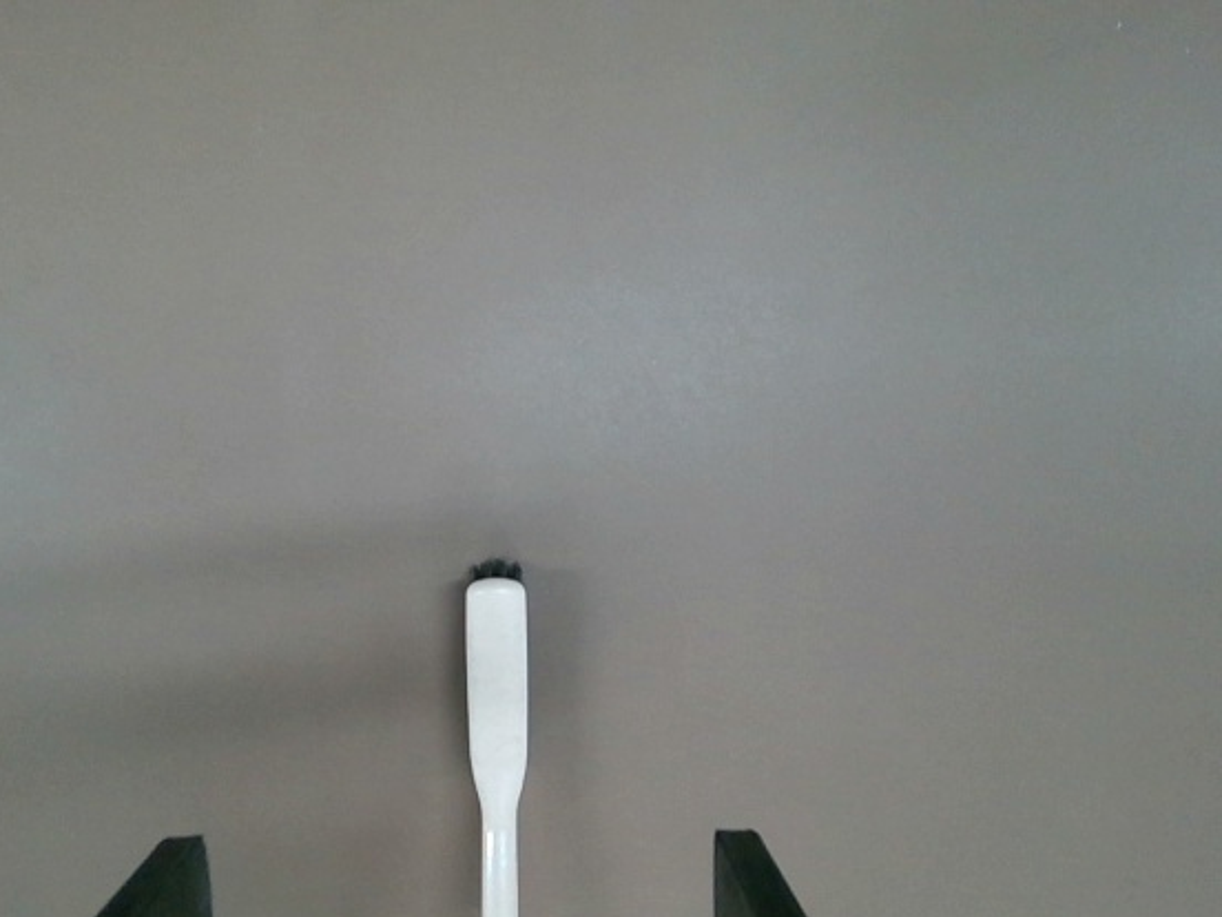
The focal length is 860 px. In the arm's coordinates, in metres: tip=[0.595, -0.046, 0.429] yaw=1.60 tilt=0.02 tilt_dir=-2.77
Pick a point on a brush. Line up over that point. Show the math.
Brush: pixel (496, 603)
Where the gripper would land: (501, 559)
Offset right in the image ≈ -0.003 m
Offset up in the image ≈ -0.023 m
Image right, in the arm's axes = (cos(yaw), sin(yaw)) = (cos(1.60), sin(1.60)) = (-0.029, 1.000)
Image up, in the arm's axes = (-sin(yaw), cos(yaw)) = (-1.000, -0.029)
Move = offset right × image right + offset up × image up = -0.003 × (-0.029, 1.000) + (-0.023) × (-1.000, -0.029) = (0.023, -0.002) m
Goal = tip + move = (0.595, -0.046) + (0.023, -0.002) = (0.618, -0.048) m
Length of the move = √(0.023² + (-0.002)²) = 0.023 m
Already lined up (within 0.02 m)? 0.023 ≥ 0.02, so no
